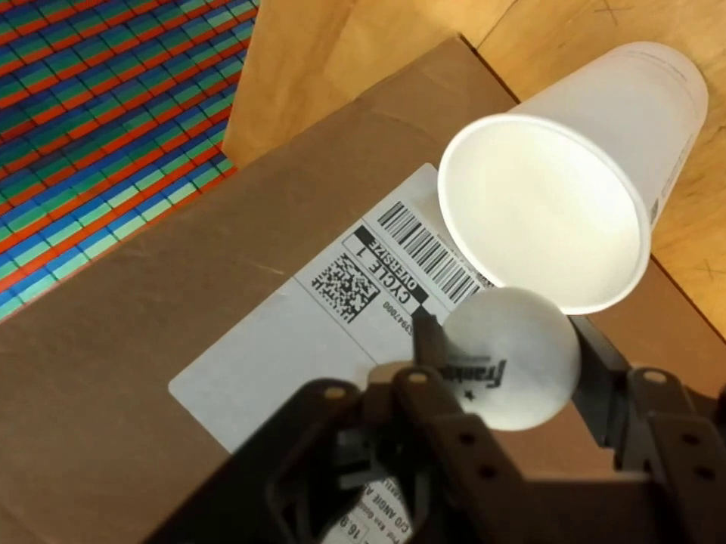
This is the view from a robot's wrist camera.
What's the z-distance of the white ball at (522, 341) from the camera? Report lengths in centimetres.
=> Roughly 13.8 centimetres.
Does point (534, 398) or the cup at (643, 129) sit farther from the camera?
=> The cup at (643, 129) is deeper.
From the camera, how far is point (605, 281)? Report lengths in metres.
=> It's roughly 0.205 metres from the lens.
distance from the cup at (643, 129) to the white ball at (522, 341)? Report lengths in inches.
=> Roughly 4.1 inches.
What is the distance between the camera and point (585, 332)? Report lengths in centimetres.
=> Close to 14.9 centimetres.
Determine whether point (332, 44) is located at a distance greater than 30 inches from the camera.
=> No.
